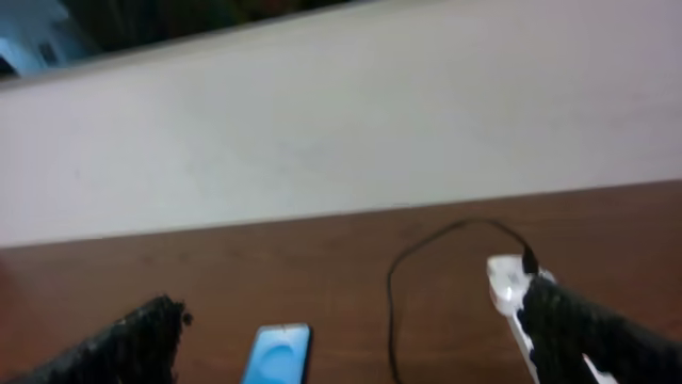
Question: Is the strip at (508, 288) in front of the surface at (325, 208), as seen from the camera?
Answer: Yep

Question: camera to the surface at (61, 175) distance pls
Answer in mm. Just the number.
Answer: 750

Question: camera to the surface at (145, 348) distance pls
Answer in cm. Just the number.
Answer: 7.9

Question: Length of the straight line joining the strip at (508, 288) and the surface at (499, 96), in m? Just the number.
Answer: 0.335

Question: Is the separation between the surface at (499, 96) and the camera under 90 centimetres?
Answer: Yep

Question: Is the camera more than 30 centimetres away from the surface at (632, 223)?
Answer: Yep

